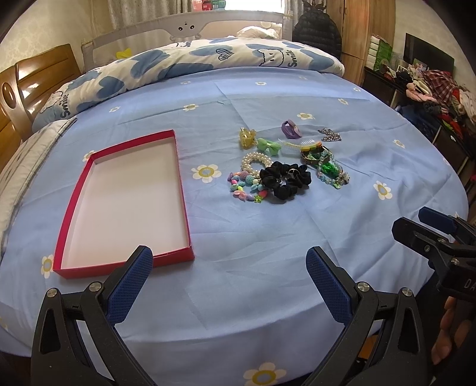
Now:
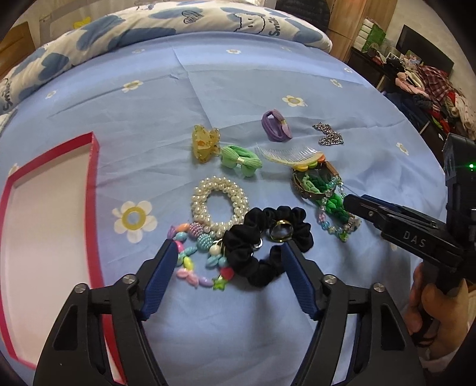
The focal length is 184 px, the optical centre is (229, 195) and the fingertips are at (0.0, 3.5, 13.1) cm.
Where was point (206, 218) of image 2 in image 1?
[250, 169]
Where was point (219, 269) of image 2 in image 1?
[258, 192]
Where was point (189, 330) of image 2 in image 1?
[239, 223]
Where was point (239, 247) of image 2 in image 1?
[268, 175]
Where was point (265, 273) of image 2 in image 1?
[284, 190]
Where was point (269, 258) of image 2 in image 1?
[286, 184]
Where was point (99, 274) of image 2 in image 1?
[183, 198]
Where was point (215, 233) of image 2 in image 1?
[255, 176]
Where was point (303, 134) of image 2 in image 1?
[310, 134]
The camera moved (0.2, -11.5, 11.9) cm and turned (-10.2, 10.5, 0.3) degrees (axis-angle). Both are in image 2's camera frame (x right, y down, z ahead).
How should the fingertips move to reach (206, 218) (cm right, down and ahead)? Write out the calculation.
Same point in image 1: (250, 169)
Lens distortion: small
With the camera's turn undone = (250, 169) rotated by (10.2, -10.5, -0.3) degrees = (216, 134)
Shift in y = 134 - 218 = -84 px
Pixels from centre = 134 - 195 = -61 px
Depth = (focal length · move down - pixels from centre · move ahead) / shift = (184 · (-11.5) - (-61) · 11.9) / (-84) = (-2116 - (-725.9)) / (-84) = -1390.1 / (-84) = 16.5 cm
Right of the camera = (x - centre x) · depth / focal length = (206 - 229) · 16.5 / 184 = -2.1 cm
Down from the camera = (y - centre y) · depth / focal length = (218 - 195) · 16.5 / 184 = 2.1 cm
From the fingertips = (right, down, depth) - fingertips = (-2.1, 2.1, 16.5) - (0.0, 3.5, 13.1) = (-2.1, -1.4, 3.4) cm
Is that point where the fingertips would close? no
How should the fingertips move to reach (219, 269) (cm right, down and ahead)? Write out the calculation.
Same point in image 1: (258, 192)
Lens distortion: small
With the camera's turn undone = (258, 192) rotated by (10.2, -10.5, -0.3) degrees = (224, 159)
Shift in y = 159 - 269 = -110 px
Pixels from centre = 159 - 195 = -36 px
Depth = (focal length · move down - pixels from centre · move ahead) / shift = (184 · (-11.5) - (-36) · 11.9) / (-110) = (-2116 - (-428.4)) / (-110) = -1687.6 / (-110) = 15.3 cm
Right of the camera ≈ -0.9 cm
Down from the camera ≈ 6.6 cm
From the fingertips = (right, down, depth) - fingertips = (-0.9, 6.6, 15.3) - (0.0, 3.5, 13.1) = (-0.9, 3.1, 2.2) cm
Is that point where the fingertips would close? no
